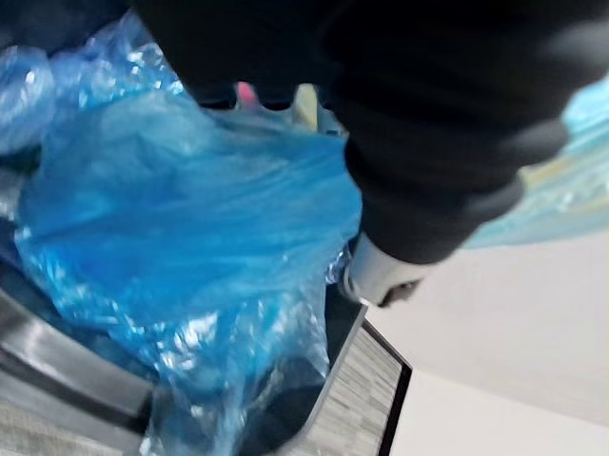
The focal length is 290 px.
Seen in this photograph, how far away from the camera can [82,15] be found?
18.3cm

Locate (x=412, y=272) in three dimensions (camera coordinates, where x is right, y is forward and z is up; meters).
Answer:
(0.031, 0.089, -0.011)

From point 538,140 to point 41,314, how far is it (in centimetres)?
23.4

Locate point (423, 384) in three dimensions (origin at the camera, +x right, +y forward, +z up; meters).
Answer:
(0.402, 1.048, -0.544)

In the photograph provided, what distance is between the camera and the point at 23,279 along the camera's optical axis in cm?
16.9

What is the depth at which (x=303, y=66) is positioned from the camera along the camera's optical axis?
0.066m

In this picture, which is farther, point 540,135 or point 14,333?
point 14,333

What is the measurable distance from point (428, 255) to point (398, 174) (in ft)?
0.099

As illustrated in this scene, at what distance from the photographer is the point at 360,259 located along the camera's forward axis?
96mm

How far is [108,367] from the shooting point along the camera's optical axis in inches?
6.42

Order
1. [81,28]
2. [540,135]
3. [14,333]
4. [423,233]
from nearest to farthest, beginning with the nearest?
[540,135] → [423,233] → [14,333] → [81,28]

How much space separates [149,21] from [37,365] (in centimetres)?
16.6

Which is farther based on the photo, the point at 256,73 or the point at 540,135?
the point at 256,73

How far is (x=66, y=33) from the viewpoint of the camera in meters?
0.183

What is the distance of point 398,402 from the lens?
1.053 metres

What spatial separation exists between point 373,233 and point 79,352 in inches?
6.84

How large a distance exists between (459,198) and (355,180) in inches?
0.93

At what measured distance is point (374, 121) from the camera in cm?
5.7

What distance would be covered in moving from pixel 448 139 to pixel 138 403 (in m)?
0.216

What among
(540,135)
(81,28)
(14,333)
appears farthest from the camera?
(81,28)

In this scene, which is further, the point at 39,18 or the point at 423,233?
the point at 39,18

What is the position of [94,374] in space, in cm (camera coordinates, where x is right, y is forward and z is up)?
(-12.2, 15.8, -7.8)

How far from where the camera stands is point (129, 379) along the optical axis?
0.172 metres
